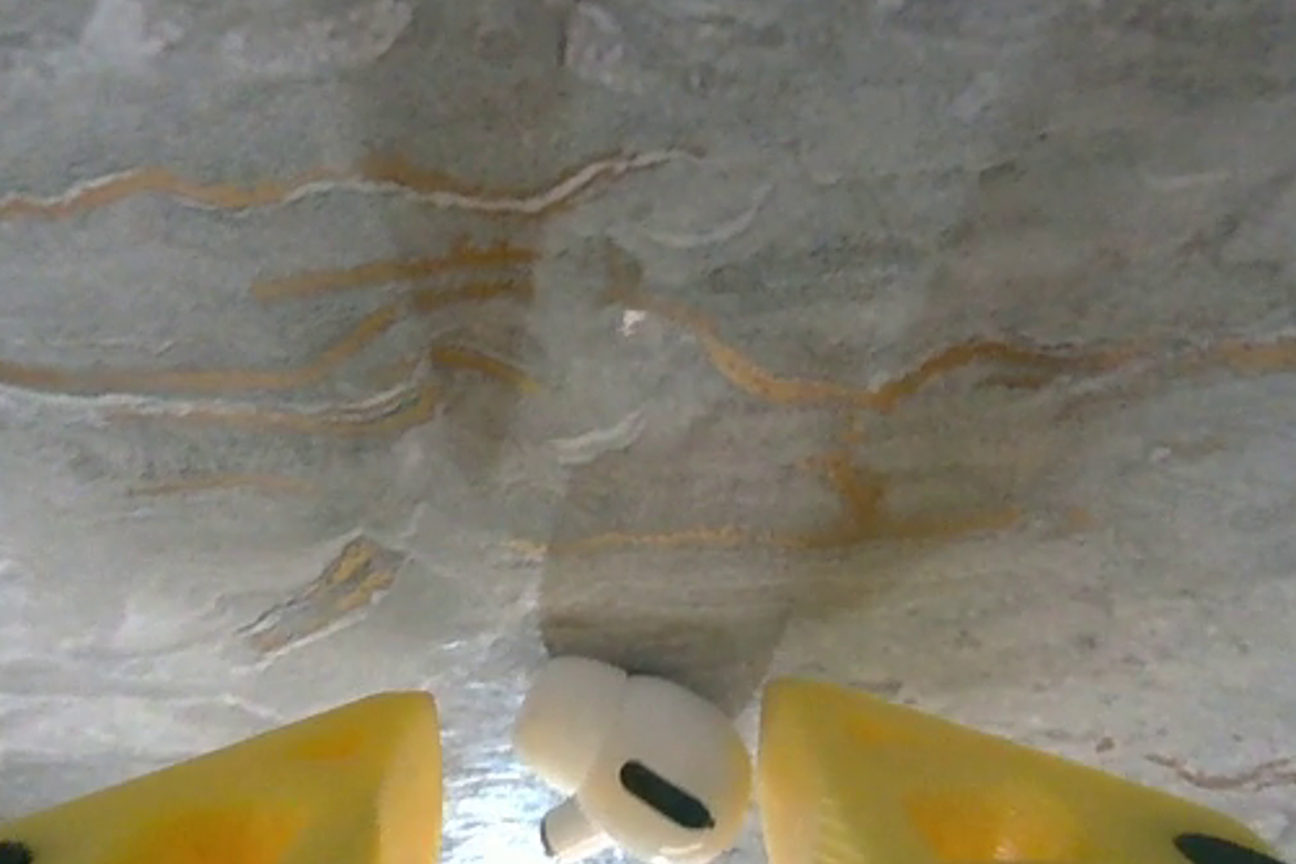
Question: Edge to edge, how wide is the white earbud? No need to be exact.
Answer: 16 millimeters wide.

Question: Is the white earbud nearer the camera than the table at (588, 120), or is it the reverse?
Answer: The table, it seems.

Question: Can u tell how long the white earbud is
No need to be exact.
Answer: Best guess, 22 millimeters.

